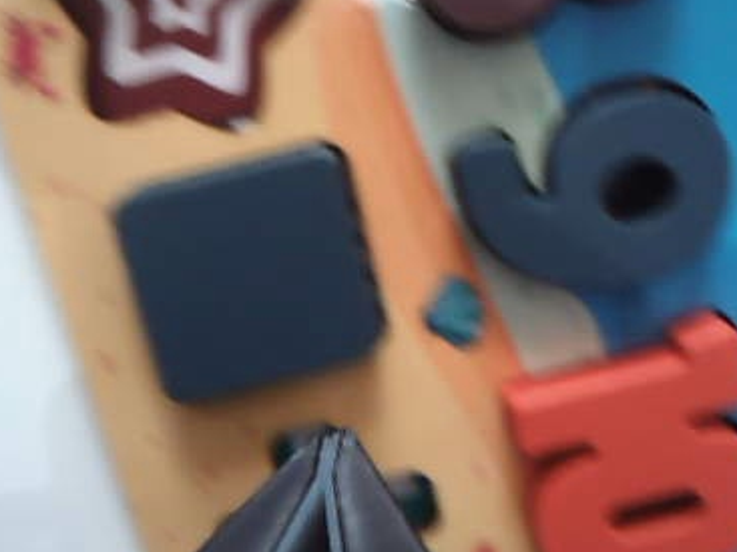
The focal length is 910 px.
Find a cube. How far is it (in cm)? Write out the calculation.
Position in the image: (250, 271)
Edge pixels: (137, 305), (366, 245)
Apparent size = √((366 - 137)² + (305 - 245)²) = 237 px
Real size ≈ 3.4 cm
Distance from the camera = focal length · real size / apparent size = 910 · 3.4 / 237 = 13.1 cm
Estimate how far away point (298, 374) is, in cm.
13.4
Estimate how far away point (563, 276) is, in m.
0.133
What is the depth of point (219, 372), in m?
0.133
